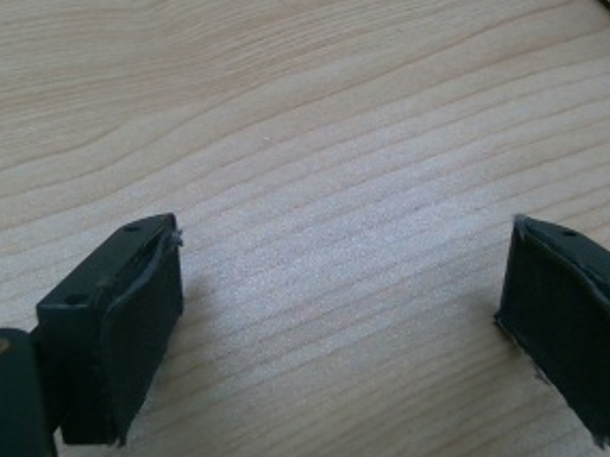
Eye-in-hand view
> Am I right that the surface at (76, 434) is closer to the camera than the surface at (404, 391), or not?
Yes.
> Who is nearer to the camera, the surface at (570, 237) or the surface at (286, 222)?
The surface at (570, 237), it seems.
> how about the surface at (492, 31), is it farther than 400 millimetres from the camera
No.
> I'd like the distance from the camera to the surface at (222, 316).
That's 111 millimetres.
> Estimate how far from the lens the surface at (106, 318) is.
I'd estimate 62 millimetres.
